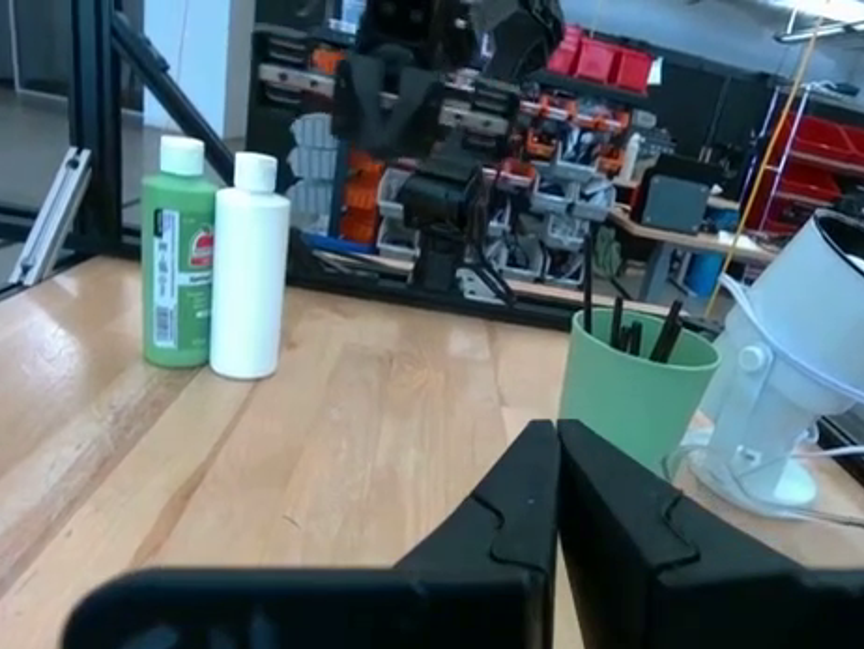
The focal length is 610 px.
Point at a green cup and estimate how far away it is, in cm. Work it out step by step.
Pixel: (633, 395)
Edge pixels: (568, 350), (692, 412)
Size in pixels = √((692 − 568)² + (412 − 350)²) = 139 px
Physical size ≈ 7.6 cm
Depth = focal length × physical size / size in pixels = 610 × 7.6 / 139 = 33.4 cm
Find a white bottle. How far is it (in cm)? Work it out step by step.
Pixel: (251, 208)
Edge pixels: (245, 379), (254, 154)
Size in pixels = √((254 − 245)² + (379 − 154)²) = 225 px
Physical size ≈ 16.2 cm
Depth = focal length × physical size / size in pixels = 610 × 16.2 / 225 = 43.9 cm
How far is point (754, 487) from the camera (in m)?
0.44
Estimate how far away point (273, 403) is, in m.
0.43
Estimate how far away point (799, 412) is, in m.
0.41
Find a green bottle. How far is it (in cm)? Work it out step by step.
Pixel: (176, 189)
Edge pixels: (180, 137), (180, 365)
Size in pixels = 365 − 137 = 228 px
Physical size ≈ 16.0 cm
Depth = focal length × physical size / size in pixels = 610 × 16.0 / 228 = 42.8 cm
